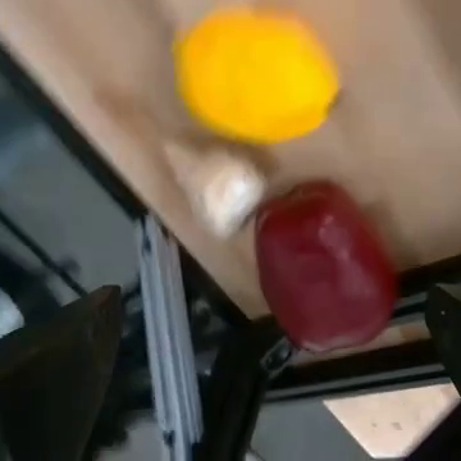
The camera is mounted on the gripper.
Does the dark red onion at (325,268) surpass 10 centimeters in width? No
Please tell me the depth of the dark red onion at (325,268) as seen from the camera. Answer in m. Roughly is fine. Approximately 0.21 meters
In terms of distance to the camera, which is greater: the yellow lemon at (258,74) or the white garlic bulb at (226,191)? The white garlic bulb
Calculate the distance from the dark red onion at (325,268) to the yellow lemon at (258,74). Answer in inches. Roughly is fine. Approximately 4 inches
